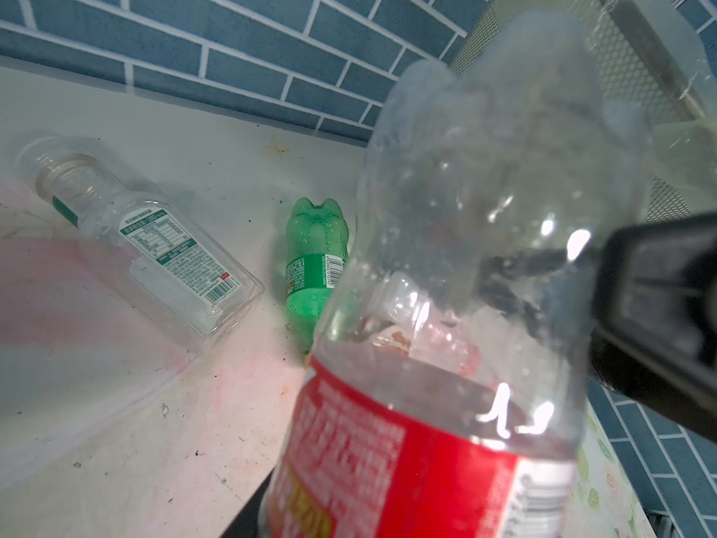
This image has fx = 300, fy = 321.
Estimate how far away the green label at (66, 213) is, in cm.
19.1
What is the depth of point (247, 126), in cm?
35.9
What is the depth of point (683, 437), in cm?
52.0
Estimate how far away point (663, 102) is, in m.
0.159
